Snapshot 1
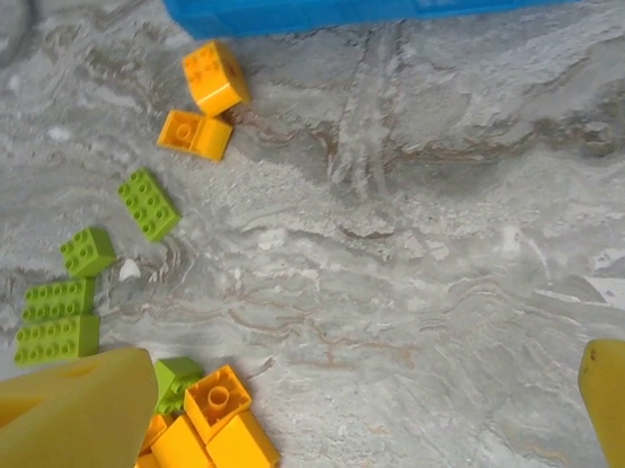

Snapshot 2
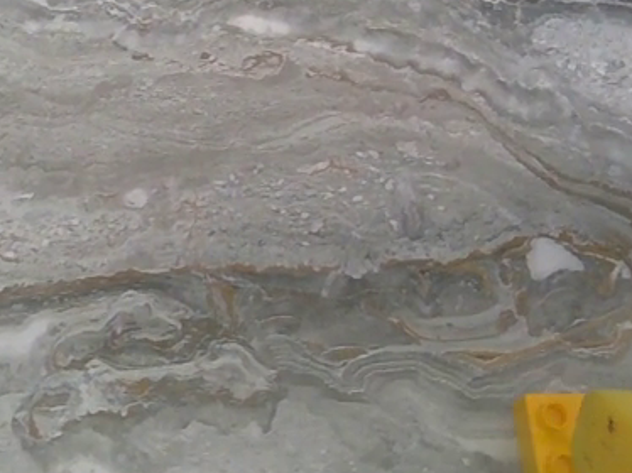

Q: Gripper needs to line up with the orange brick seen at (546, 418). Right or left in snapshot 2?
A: right
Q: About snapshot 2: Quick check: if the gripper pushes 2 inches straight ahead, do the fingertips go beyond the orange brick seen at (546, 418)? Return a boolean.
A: false
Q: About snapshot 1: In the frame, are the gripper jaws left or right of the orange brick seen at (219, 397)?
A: right
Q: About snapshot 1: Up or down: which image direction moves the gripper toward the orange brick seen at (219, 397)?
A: down
